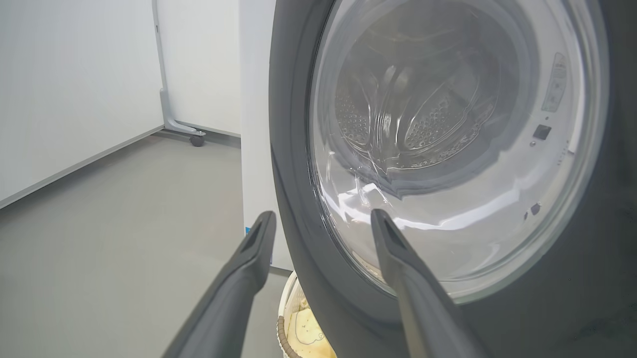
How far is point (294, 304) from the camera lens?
42.7 centimetres

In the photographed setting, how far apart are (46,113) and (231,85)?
55.6 centimetres

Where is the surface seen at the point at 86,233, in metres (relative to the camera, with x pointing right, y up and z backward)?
(-0.590, -0.146, -0.614)

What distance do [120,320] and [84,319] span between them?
0.066 m

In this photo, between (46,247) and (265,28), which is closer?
(265,28)

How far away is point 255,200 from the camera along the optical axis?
0.486 metres

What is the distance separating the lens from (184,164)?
96.1 cm

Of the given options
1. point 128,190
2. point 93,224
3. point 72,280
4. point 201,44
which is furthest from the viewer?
point 201,44

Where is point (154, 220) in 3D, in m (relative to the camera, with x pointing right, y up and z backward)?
(-0.456, -0.122, -0.689)

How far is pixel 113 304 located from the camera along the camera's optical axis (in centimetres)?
48.1

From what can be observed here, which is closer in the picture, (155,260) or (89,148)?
(155,260)

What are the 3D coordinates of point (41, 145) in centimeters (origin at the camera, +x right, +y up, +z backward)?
(-77.2, 9.0, -65.4)

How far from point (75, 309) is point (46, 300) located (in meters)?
0.068

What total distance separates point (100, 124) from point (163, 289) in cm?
65.0

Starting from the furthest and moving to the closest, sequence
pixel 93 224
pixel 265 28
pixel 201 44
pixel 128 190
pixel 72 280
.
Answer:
pixel 201 44
pixel 128 190
pixel 93 224
pixel 72 280
pixel 265 28

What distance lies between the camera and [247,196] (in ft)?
1.591

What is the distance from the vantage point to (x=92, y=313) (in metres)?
0.458

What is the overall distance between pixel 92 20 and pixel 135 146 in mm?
494

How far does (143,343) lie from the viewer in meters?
0.431

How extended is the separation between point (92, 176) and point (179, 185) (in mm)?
298

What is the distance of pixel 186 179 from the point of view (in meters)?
0.877

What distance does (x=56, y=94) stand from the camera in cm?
65.6

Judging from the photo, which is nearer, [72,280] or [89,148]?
[72,280]
